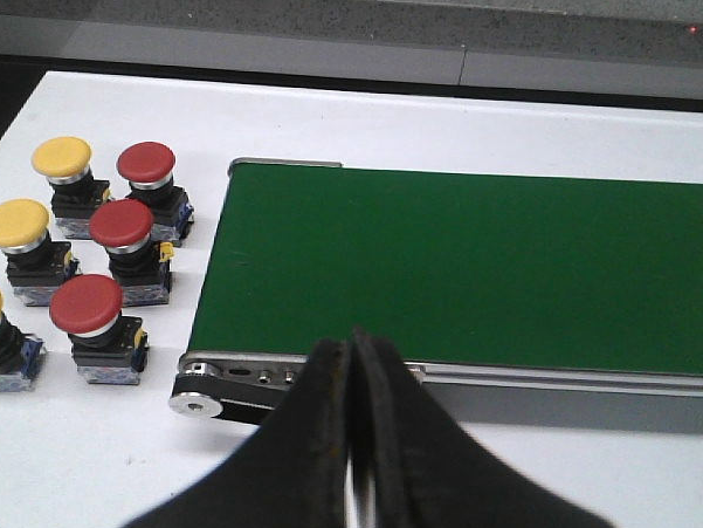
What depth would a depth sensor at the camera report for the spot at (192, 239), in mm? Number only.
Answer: 444
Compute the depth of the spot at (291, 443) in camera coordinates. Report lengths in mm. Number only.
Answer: 76
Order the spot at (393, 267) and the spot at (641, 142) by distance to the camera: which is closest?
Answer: spot at (393, 267)
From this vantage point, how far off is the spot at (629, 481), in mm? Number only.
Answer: 342
